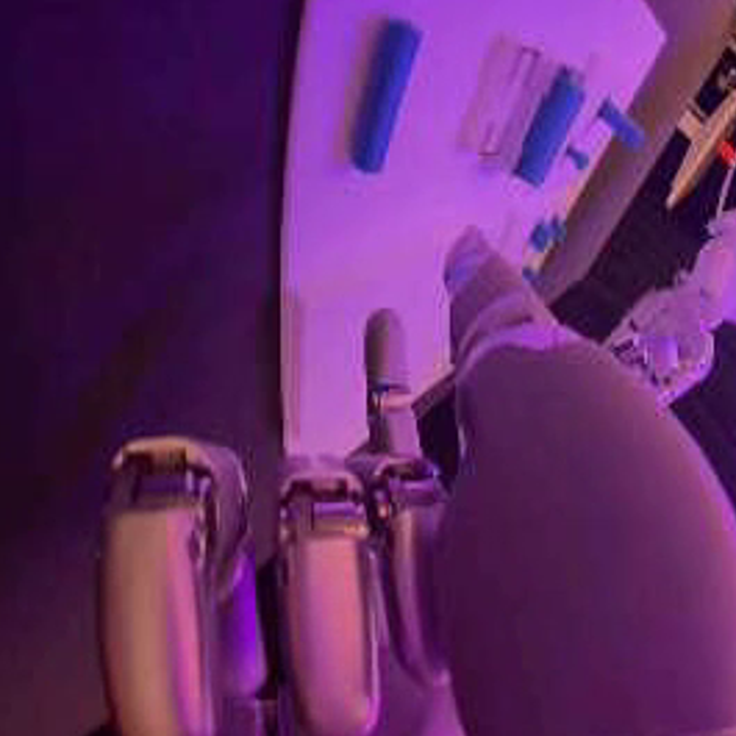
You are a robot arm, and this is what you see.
Need depth of pixel x=548, y=129 from the camera.
(A) 124 mm
(B) 81 mm
(C) 289 mm
(D) 189 mm
Answer:
D
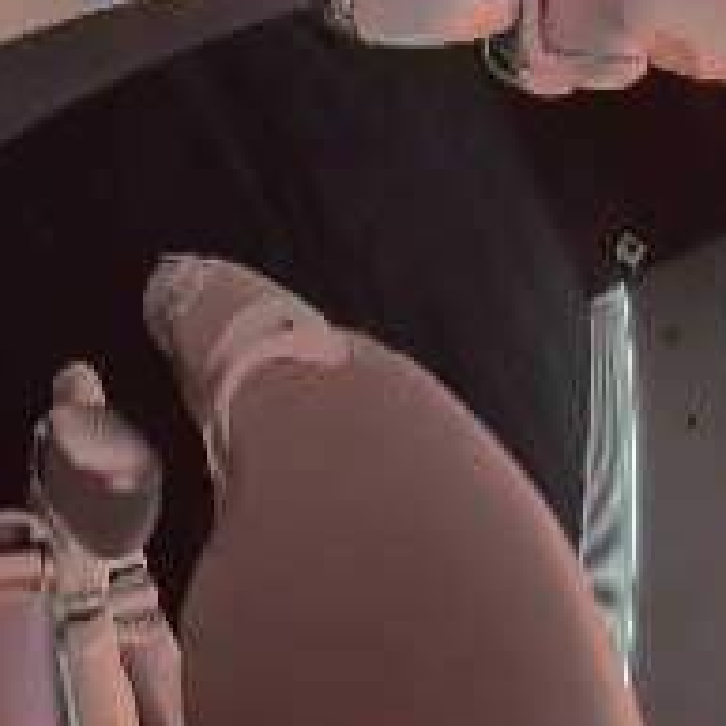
Need depth of pixel x=603, y=434 from the camera.
(A) 1363 mm
(B) 2432 mm
(C) 4341 mm
Answer:
B
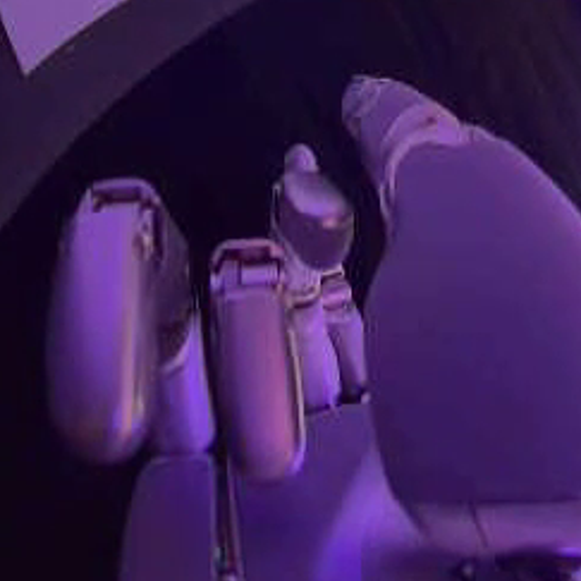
Need depth of pixel x=108, y=163 from the camera.
(A) 281 mm
(B) 170 mm
Answer:
A
